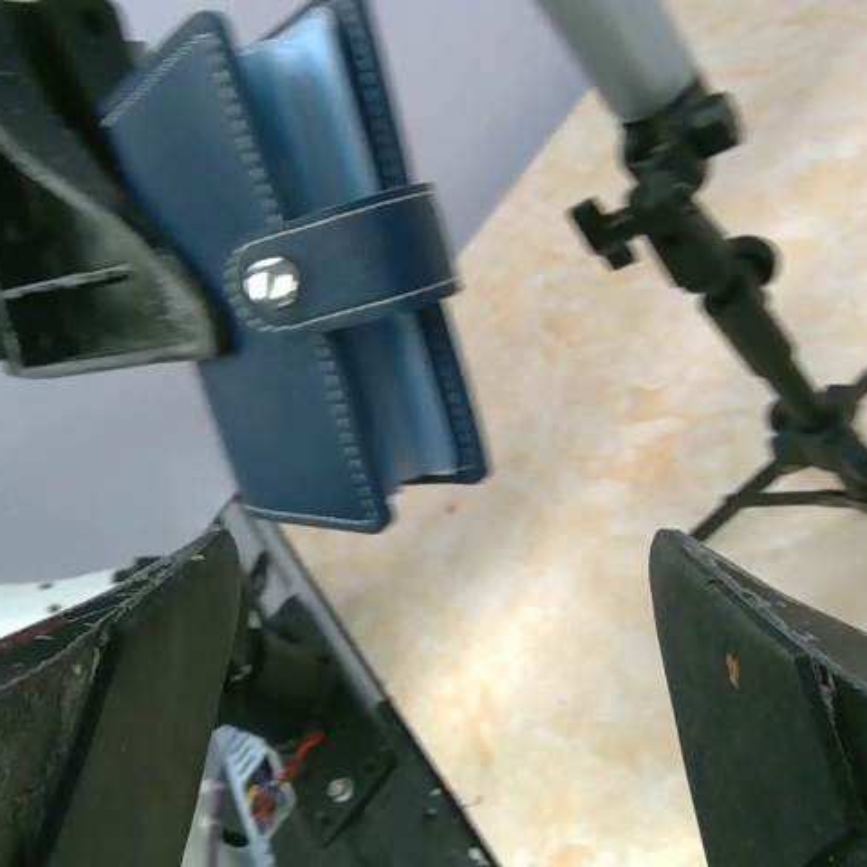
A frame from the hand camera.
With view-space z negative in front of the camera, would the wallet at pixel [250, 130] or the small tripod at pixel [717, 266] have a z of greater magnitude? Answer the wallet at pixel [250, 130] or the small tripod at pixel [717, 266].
The small tripod

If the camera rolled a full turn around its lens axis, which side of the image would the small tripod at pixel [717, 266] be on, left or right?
Right

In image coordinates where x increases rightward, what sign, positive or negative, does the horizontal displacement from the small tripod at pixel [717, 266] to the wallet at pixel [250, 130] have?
Negative

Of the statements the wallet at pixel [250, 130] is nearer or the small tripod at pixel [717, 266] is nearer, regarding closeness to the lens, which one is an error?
The small tripod is nearer

